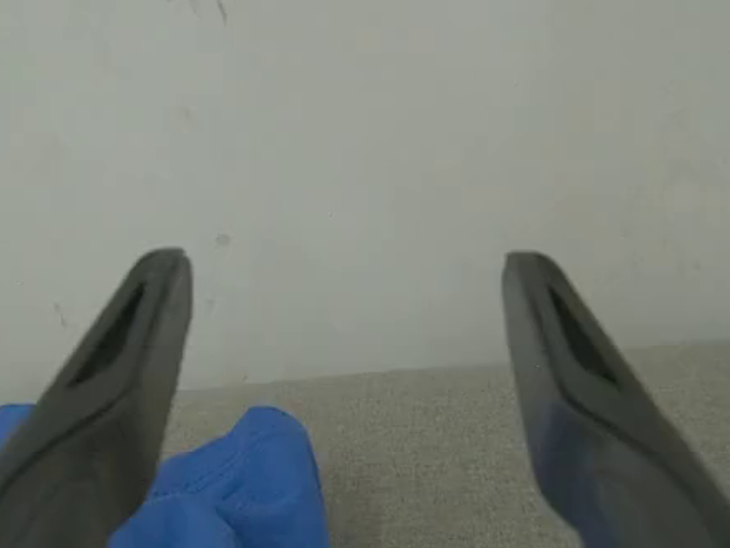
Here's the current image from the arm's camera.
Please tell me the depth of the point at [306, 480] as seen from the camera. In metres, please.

0.312 metres

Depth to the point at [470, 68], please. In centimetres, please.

50.1 centimetres

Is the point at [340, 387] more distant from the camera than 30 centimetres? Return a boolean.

true

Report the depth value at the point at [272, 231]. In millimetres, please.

557 millimetres

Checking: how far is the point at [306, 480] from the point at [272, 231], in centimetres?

26.9 centimetres

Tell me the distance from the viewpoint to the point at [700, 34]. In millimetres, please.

490 millimetres

